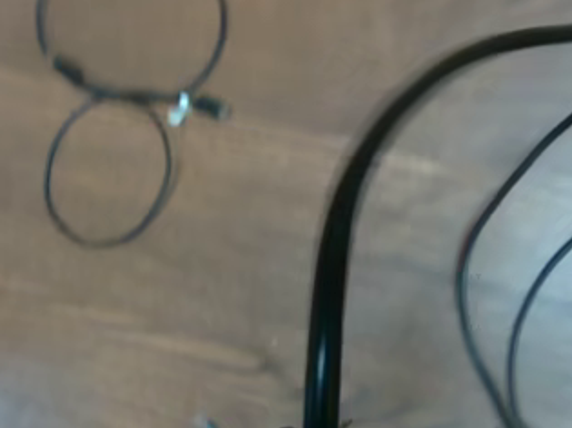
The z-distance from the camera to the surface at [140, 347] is 17.3 in.
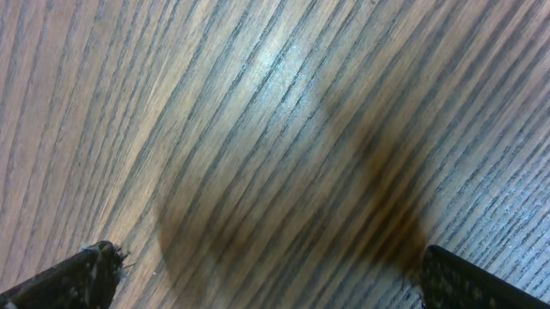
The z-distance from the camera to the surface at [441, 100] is 3.6 in.
